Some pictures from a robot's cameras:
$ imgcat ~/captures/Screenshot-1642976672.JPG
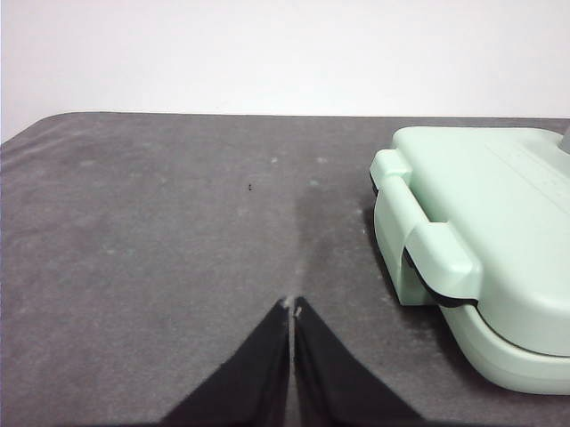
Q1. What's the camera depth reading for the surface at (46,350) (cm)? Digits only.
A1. 26.0

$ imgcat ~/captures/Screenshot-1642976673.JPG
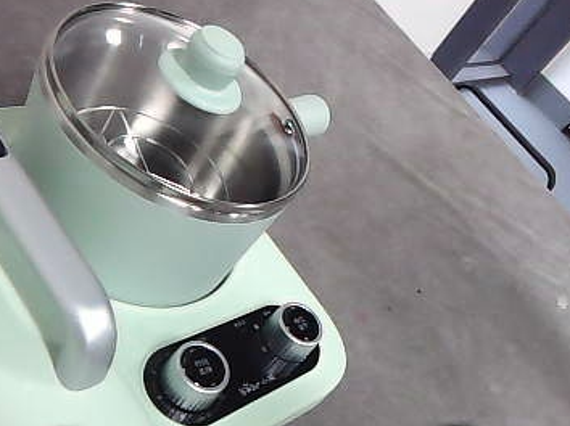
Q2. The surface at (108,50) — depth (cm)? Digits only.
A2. 41.7

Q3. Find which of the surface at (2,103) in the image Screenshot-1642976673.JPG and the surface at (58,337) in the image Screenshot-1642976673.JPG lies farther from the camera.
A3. surface at (2,103) in the image Screenshot-1642976673.JPG

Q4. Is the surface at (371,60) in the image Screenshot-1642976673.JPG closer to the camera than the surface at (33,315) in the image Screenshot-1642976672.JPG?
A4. no

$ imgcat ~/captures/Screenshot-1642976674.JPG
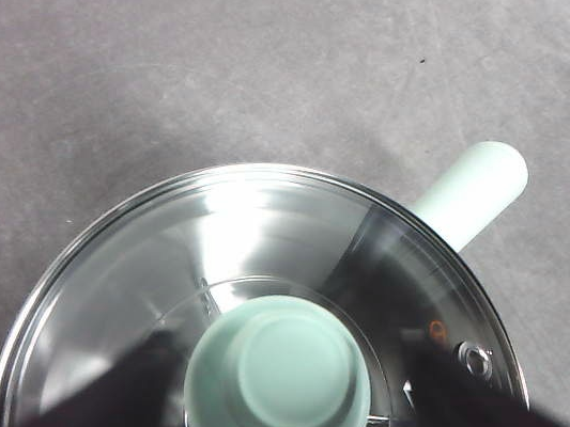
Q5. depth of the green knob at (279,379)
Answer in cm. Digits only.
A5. 10.7

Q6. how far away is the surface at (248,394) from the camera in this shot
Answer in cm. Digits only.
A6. 10.5

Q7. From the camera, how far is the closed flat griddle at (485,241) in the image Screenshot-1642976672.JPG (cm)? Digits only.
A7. 22.9

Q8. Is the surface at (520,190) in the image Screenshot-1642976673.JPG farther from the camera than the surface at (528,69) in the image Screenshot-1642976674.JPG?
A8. yes

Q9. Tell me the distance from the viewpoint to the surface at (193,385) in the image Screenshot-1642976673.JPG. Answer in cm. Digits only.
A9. 36.8

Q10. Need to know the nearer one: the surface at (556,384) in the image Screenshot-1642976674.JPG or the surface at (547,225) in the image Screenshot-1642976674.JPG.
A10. surface at (556,384) in the image Screenshot-1642976674.JPG

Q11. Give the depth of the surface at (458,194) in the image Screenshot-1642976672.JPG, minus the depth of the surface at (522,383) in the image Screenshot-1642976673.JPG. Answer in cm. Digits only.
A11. -37.9

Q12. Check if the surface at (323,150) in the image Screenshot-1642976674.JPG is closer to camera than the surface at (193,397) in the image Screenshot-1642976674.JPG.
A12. no

